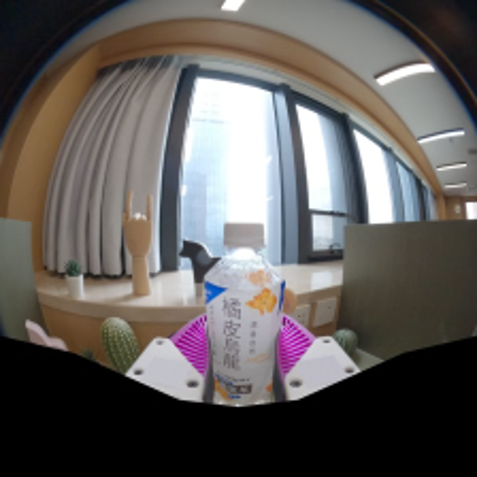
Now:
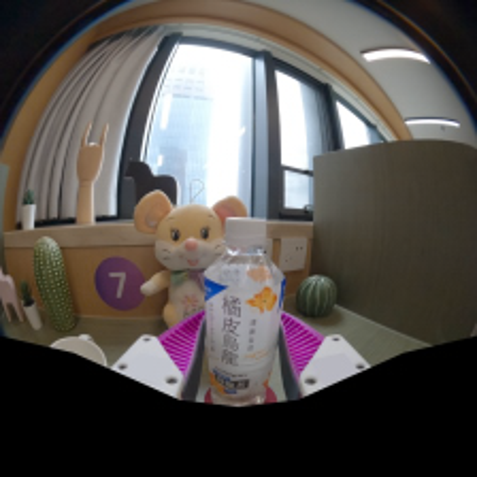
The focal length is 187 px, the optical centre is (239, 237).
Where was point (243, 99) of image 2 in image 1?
[269, 140]
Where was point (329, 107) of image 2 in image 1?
[347, 138]
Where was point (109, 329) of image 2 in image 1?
hidden
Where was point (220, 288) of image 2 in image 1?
moved
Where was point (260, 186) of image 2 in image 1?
[290, 231]
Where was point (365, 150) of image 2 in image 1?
[389, 226]
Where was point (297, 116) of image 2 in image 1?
[320, 153]
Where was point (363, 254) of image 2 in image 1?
[379, 312]
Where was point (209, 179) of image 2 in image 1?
hidden
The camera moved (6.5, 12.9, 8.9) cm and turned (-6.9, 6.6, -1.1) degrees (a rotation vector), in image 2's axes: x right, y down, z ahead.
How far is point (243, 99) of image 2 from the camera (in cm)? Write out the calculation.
In image 1: (269, 140)
Lens distortion: too large to triangulate
Estimated depth ≈ 102.0 cm
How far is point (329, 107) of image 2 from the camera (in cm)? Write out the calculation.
In image 1: (347, 138)
Lens distortion: too large to triangulate
Estimated depth ≈ 128.4 cm
